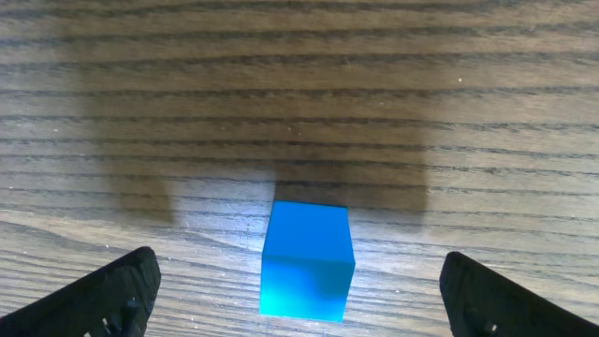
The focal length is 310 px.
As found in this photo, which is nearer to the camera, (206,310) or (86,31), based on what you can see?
(86,31)

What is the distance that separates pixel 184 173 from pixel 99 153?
29mm

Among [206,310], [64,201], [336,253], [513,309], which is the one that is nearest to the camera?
[513,309]

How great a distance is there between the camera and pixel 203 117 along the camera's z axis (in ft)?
0.310

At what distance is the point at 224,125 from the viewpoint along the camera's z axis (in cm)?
9.5

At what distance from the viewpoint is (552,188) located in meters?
0.100

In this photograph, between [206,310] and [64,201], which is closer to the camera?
[64,201]

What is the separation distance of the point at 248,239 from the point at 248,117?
47mm

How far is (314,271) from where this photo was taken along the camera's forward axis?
0.282 ft

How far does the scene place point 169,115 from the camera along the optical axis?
95mm

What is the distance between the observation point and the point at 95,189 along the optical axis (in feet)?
0.355

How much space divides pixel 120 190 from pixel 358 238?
0.088 metres

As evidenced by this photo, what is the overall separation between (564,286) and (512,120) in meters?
0.078

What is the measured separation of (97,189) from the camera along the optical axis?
10.8 cm

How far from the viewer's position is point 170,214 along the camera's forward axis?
0.112 meters

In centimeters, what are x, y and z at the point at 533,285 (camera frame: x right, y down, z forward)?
(9.3, 4.4, 11.9)

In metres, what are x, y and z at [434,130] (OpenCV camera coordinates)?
(0.042, -0.013, 0.094)

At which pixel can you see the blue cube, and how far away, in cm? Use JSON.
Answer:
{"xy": [307, 260], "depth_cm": 8.5}
